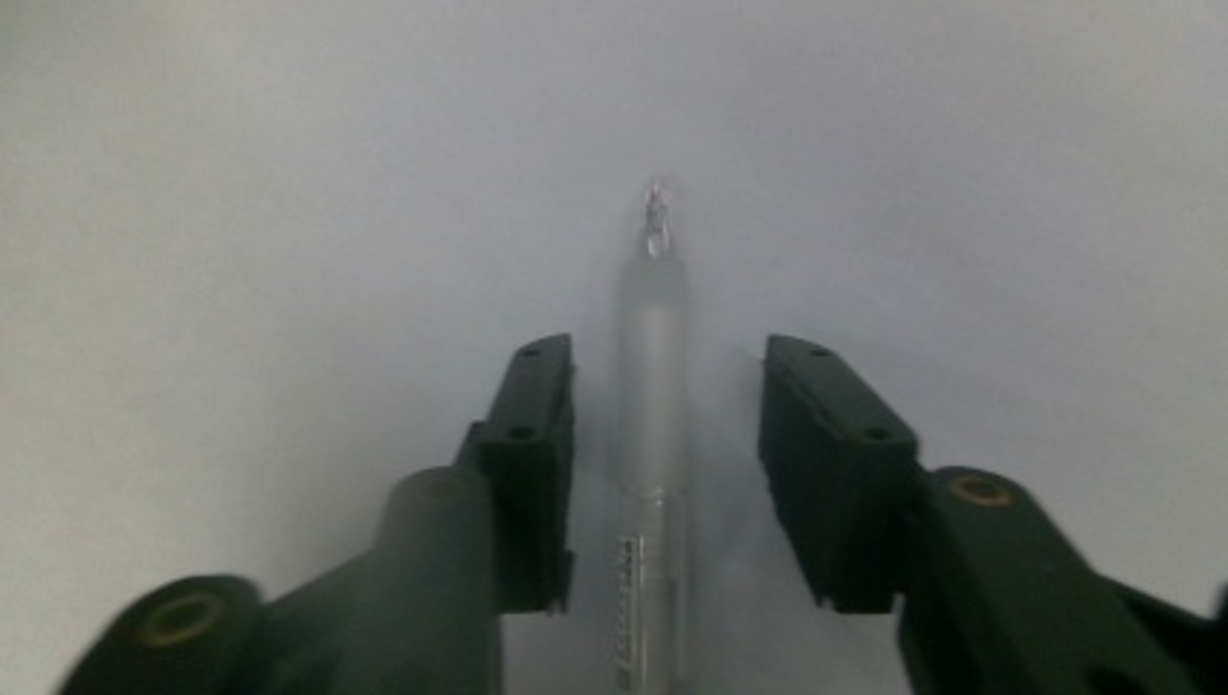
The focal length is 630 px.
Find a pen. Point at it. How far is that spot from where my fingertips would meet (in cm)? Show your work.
Where the fingertips would meet: pixel (662, 383), depth: about 11.2 cm
Pen: pixel (653, 444), depth: about 10.9 cm
Forward = object depth - fingertip depth = 10.9 - 11.2 = -0.3 cm
Right of the fingertips: about -0.2 cm
Down from the fingertips: about 1.0 cm
Total distance = sqrt(forward^2 + right^2 + down^2) = sqrt((-0.3)^2 + (-0.2)^2 + 1.0^2) = 1.1 cm
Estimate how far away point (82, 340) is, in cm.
11.5
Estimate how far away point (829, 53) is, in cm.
12.2
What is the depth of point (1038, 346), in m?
0.113
